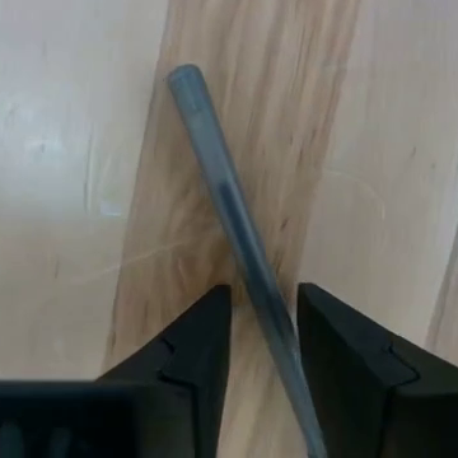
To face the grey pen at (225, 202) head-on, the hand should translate 1.1 cm to the left and 2.8 cm up.
